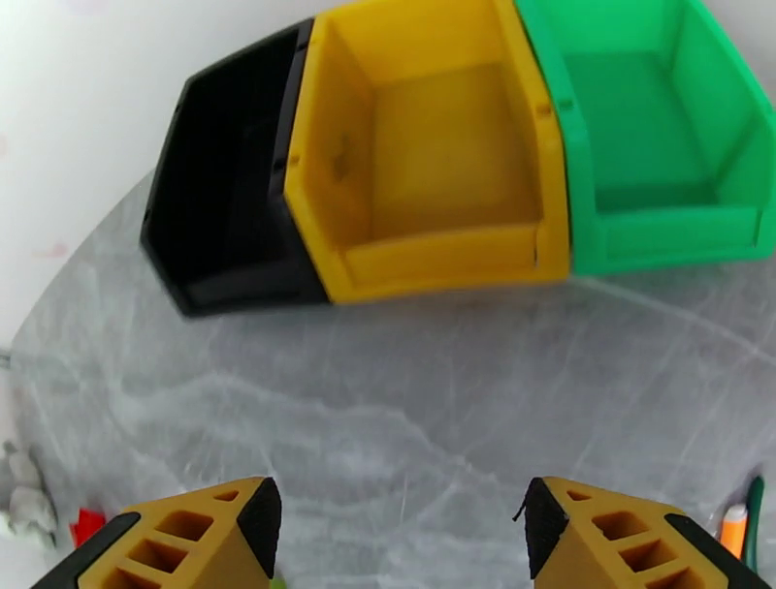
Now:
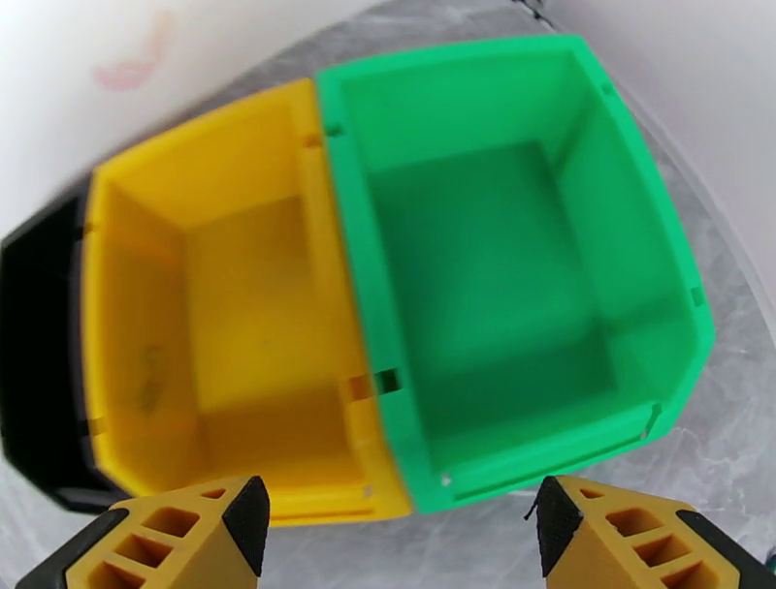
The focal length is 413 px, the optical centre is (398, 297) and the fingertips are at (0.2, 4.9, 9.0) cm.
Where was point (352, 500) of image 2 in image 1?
[520, 248]
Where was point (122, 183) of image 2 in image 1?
[339, 25]
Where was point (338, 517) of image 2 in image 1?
[500, 275]
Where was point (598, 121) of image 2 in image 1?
[690, 21]
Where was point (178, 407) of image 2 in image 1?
[357, 195]
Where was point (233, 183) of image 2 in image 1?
[430, 44]
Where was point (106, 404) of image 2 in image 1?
[309, 146]
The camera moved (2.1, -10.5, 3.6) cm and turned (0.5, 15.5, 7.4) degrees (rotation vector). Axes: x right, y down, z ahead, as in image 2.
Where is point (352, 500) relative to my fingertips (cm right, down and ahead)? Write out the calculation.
Same point in image 1: (520, 248)
Lens distortion: too large to triangulate
Depth ≈ 14.7 cm
Right of the camera ≈ -1.8 cm
Down from the camera ≈ 8.0 cm
Offset = (right, down, depth) - fingertips = (-1.8, 8.0, 14.7) - (0.2, 4.9, 9.0) = (-2.0, 3.1, 5.7) cm
Is that point where the fingertips would close? no
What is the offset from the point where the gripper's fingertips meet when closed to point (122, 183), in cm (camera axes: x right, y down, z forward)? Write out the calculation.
Same point in image 1: (339, 25)
Lens distortion: too large to triangulate
Depth ≈ 15.8 cm
Right of the camera ≈ -13.4 cm
Down from the camera ≈ -5.5 cm
Offset = (right, down, depth) - fingertips = (-13.4, -5.5, 15.8) - (0.2, 4.9, 9.0) = (-13.6, -10.4, 6.8) cm
Is that point where the fingertips would close? no
